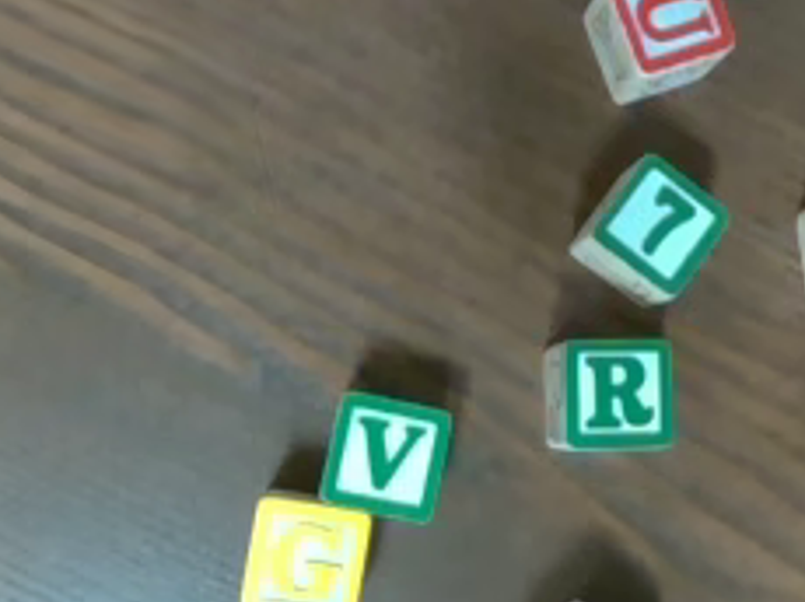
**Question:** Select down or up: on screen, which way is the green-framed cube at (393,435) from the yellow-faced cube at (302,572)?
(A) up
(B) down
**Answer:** (A)

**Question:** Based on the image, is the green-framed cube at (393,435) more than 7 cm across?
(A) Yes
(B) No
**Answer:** (B)

